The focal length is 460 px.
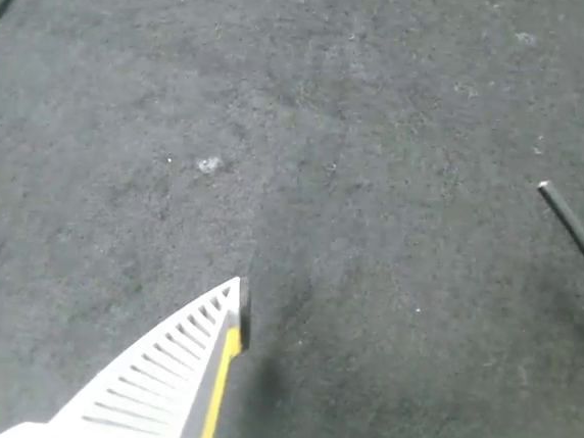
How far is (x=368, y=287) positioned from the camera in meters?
0.146

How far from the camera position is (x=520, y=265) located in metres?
0.149

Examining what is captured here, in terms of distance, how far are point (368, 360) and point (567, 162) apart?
0.095 meters

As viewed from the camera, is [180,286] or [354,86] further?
[354,86]

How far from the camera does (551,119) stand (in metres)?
0.166

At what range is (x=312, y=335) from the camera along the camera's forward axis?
14.1 centimetres

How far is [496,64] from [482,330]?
9.6 centimetres

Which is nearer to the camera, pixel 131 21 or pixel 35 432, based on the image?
pixel 35 432

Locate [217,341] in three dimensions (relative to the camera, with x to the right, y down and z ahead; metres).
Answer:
(-0.016, 0.027, 0.102)

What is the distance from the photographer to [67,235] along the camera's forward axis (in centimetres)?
15.1

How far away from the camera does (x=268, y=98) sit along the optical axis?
0.168 meters

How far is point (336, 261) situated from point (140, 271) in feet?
0.207

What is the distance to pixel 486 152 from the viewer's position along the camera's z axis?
0.162m

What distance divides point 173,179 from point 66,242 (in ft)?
0.133

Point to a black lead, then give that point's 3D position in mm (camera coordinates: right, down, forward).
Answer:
(574, 235), at (90, 5, 153)

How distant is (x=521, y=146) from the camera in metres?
0.162

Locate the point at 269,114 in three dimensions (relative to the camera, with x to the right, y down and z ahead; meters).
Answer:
(-0.008, -0.037, 0.166)

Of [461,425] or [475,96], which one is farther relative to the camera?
[475,96]
